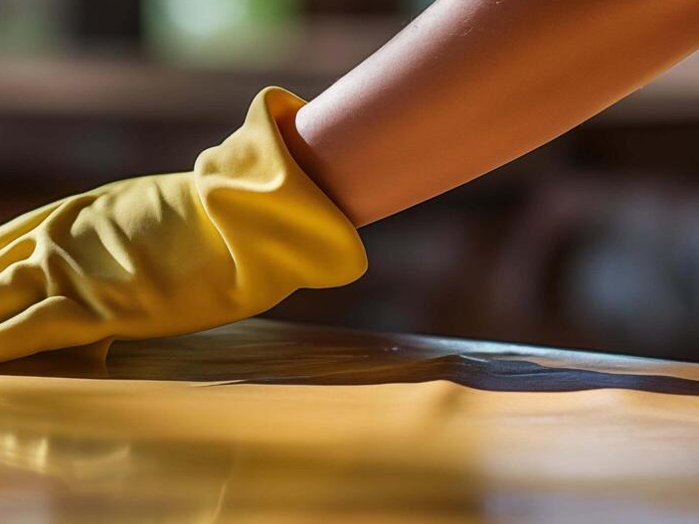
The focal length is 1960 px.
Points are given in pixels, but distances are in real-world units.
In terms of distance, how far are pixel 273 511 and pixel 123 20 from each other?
220 inches

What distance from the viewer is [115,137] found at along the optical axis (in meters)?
2.98

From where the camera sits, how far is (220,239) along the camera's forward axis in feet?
3.34

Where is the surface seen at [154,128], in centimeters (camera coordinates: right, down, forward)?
(-29, -20, 292)

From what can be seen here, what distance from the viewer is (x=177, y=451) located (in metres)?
0.76

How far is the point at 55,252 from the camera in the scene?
3.34 feet

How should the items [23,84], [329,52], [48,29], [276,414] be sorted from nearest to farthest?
[276,414], [23,84], [329,52], [48,29]

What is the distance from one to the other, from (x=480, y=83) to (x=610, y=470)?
257 mm

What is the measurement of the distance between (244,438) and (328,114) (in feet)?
0.80

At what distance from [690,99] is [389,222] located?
495mm

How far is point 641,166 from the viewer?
275 centimetres

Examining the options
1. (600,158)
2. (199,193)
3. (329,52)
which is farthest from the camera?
(329,52)

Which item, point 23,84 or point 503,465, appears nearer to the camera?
point 503,465

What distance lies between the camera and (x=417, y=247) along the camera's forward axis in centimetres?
294

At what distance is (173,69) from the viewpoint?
436 centimetres

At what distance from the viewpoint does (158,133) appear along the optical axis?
9.55 ft

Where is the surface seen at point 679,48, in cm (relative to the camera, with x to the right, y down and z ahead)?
(16, -10, 94)

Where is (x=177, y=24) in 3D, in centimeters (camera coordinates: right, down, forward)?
(-167, -231, 1897)

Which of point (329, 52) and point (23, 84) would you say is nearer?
point (23, 84)

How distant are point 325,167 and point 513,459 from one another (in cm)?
27

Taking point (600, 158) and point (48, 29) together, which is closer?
point (600, 158)

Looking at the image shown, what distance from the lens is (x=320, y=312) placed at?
10.1 ft

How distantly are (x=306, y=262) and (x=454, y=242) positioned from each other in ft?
6.32
